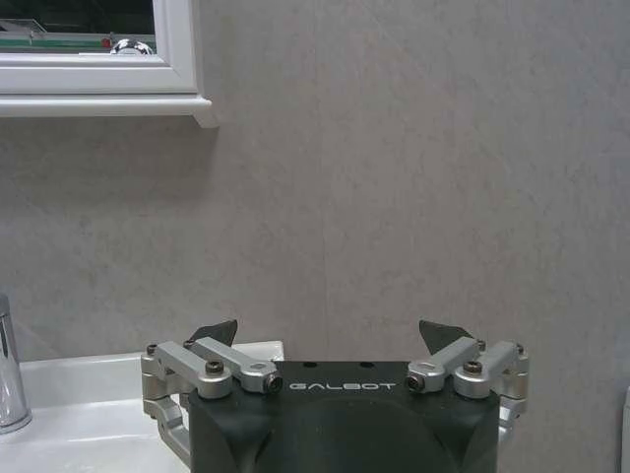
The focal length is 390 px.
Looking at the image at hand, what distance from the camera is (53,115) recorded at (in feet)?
1.65

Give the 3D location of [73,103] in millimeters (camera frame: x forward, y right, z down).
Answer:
(488, -301, -173)

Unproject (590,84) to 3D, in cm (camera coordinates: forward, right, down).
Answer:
(68.9, 51.0, -28.1)

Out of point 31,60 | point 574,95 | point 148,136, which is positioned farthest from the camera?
point 574,95

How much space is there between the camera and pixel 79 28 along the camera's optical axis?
51.7 centimetres

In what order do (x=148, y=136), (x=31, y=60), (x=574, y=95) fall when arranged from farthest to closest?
(x=574, y=95)
(x=148, y=136)
(x=31, y=60)

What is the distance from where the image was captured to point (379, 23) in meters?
0.64

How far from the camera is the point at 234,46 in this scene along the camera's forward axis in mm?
614

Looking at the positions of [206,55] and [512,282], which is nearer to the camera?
[206,55]

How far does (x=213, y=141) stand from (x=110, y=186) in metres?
0.18

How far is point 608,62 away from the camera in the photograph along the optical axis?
690 millimetres

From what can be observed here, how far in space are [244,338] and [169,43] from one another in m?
0.46

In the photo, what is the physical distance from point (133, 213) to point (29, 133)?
191mm

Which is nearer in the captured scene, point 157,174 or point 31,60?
point 31,60

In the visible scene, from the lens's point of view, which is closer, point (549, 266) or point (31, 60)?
point (31, 60)

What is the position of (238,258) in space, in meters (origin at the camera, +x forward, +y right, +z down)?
(0.644, -0.117, 0.032)

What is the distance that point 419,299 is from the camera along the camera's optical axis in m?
0.69

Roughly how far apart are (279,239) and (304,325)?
0.514 ft

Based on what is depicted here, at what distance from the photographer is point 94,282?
0.61 meters

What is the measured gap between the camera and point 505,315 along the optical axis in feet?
2.34

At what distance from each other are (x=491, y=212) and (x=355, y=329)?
0.32m

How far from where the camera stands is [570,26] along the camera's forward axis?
2.217ft

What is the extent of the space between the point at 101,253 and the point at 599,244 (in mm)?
887
